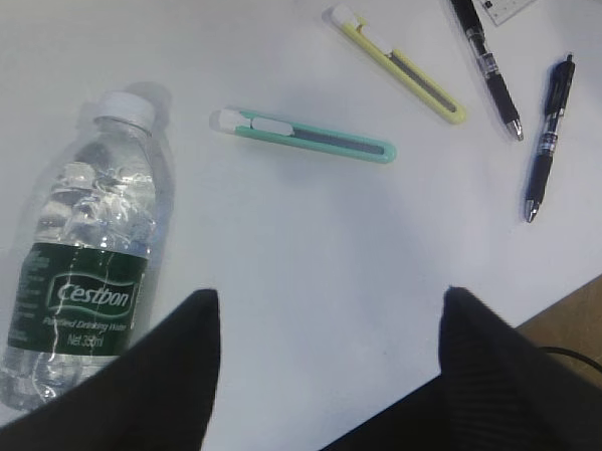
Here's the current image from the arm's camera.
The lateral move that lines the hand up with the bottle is 127 mm left.
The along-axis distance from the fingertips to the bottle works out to 125 mm.
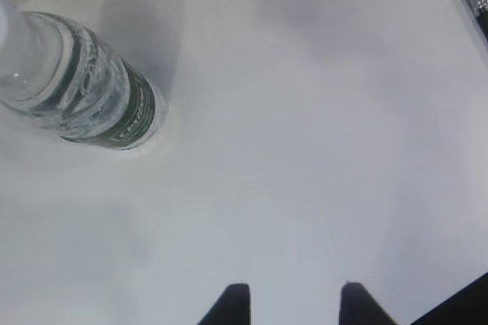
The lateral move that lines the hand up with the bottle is 109 mm left.
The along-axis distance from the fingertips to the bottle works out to 117 mm.
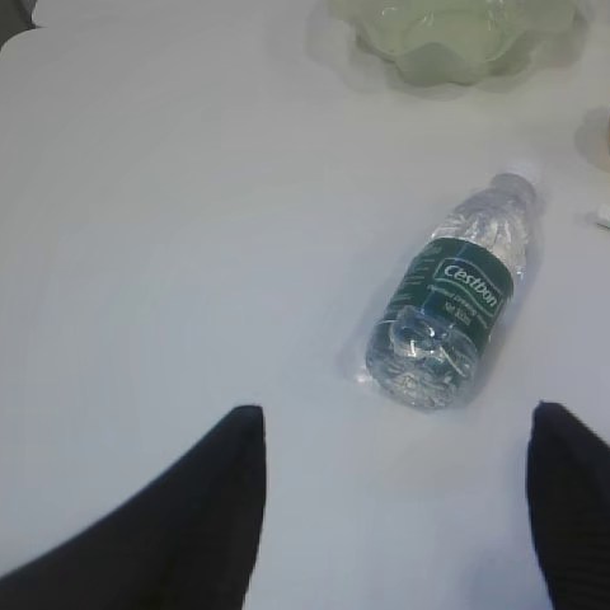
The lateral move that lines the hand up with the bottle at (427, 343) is 18 mm right.
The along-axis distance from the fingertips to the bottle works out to 191 mm.
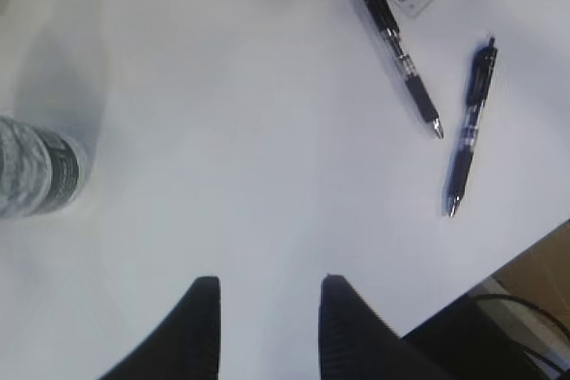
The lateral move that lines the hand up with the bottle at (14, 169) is 126 mm left.
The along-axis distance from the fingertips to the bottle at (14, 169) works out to 124 mm.
